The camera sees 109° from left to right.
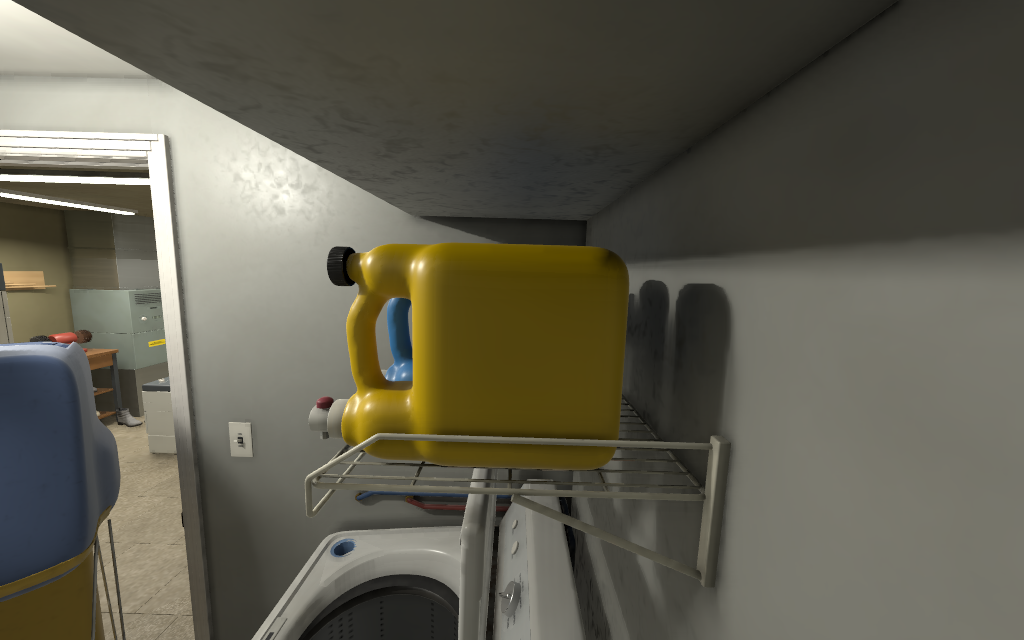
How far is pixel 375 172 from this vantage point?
1.935ft

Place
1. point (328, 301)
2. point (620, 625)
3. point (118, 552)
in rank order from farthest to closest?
point (118, 552) > point (328, 301) > point (620, 625)

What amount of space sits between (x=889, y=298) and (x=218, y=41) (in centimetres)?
44.8

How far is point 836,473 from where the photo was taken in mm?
229

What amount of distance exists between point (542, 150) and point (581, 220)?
627 mm

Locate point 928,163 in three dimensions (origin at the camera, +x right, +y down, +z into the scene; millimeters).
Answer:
(207, -78, 182)

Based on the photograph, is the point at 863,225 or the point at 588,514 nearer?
the point at 863,225

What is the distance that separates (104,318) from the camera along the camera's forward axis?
3978 millimetres

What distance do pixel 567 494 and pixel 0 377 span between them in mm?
1113

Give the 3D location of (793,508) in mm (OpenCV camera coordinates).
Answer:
(201, 135, 262)

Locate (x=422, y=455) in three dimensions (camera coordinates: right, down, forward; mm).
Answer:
(-92, 139, 376)

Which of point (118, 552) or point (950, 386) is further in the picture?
point (118, 552)

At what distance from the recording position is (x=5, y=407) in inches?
28.22

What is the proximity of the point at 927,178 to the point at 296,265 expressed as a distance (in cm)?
123.8

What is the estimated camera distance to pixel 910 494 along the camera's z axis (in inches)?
7.33

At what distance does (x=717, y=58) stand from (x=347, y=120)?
34.0 centimetres

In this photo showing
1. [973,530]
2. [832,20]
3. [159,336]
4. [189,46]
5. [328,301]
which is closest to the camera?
[973,530]

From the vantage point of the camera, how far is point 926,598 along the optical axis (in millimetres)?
178

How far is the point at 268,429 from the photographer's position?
3.780 ft

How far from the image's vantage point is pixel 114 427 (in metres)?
3.853

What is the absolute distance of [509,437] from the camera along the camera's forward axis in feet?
1.148

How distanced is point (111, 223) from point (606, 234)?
545.0 centimetres

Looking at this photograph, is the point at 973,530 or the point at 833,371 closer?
the point at 973,530
